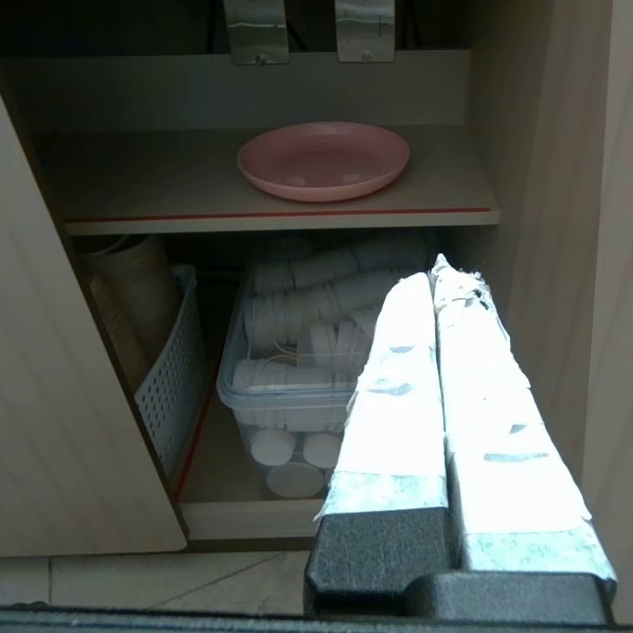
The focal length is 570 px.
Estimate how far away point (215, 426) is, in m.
0.92
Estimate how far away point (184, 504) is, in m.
0.76
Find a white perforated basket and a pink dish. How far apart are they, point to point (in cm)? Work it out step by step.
White perforated basket: pixel (167, 396), depth ≈ 79.4 cm
Pink dish: pixel (323, 161), depth ≈ 69.9 cm
Difference in the image plane ≈ 38.2 cm
Depth difference = 79.4 − 69.9 = 9.5 cm
Total distance = √(difference in the image plane² + depth difference²) = √(38.2² + 9.5²) = 39.4 cm
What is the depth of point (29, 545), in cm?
76.1
